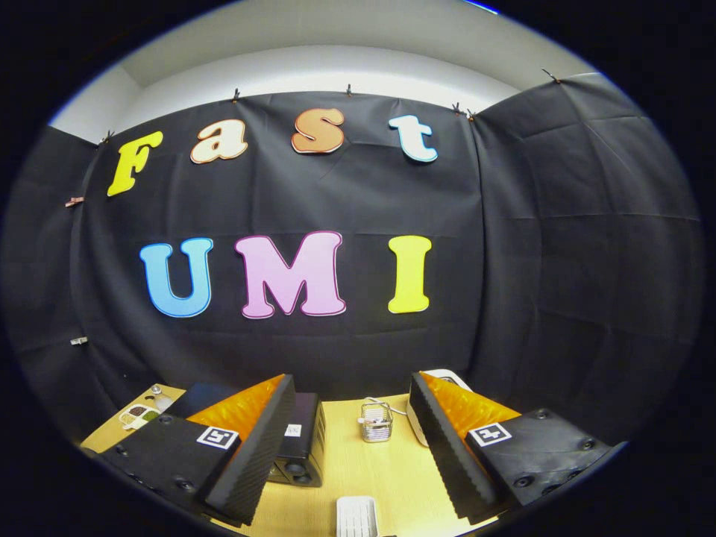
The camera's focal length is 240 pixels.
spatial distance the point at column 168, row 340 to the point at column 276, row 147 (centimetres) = 97.5
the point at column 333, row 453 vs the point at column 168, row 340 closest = point at column 333, row 453
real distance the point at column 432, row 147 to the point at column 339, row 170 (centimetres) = 44.4
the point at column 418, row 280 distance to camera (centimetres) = 89.5
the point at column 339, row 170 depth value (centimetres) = 84.3
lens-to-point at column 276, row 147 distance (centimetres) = 78.9
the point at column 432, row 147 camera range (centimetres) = 91.5
